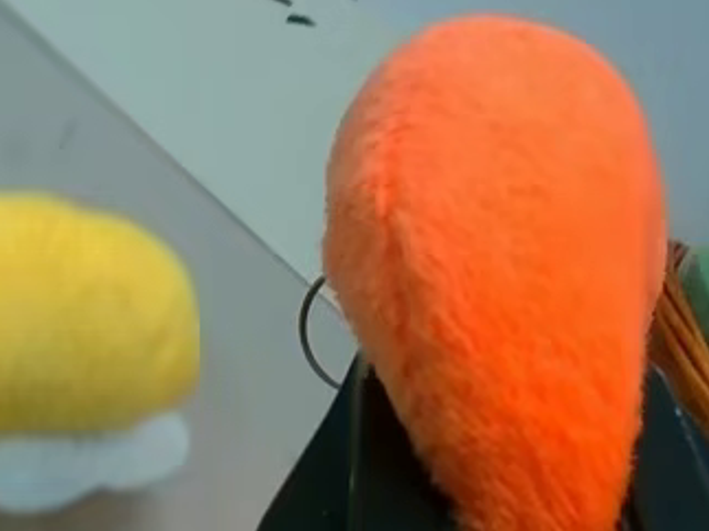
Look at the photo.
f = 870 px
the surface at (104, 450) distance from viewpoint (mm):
218
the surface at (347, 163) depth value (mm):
71
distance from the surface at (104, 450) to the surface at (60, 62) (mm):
207
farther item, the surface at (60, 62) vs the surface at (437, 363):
surface at (60, 62)
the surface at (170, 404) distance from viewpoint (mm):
241
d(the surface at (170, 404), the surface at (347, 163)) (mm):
183
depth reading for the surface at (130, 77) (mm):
397
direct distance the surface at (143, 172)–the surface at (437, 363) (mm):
314
